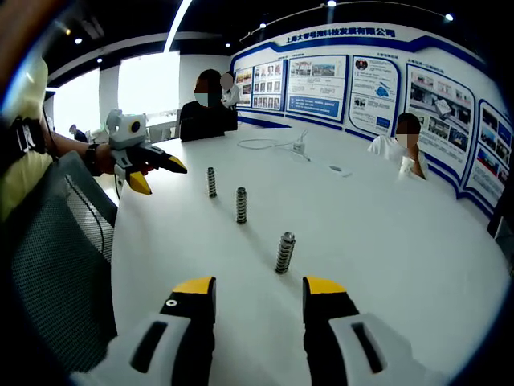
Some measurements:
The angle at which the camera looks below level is 30 deg.
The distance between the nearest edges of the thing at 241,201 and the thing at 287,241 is 9.1 centimeters.
